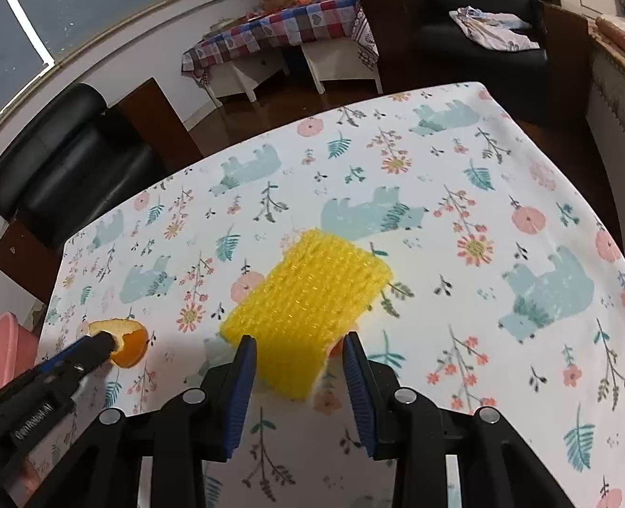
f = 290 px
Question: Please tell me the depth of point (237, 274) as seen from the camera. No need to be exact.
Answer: ~7 in

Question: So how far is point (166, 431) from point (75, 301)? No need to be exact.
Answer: ~10 in

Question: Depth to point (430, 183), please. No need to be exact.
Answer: ~7 in

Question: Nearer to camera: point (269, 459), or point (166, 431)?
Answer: point (166, 431)

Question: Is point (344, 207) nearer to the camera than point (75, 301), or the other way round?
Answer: point (344, 207)

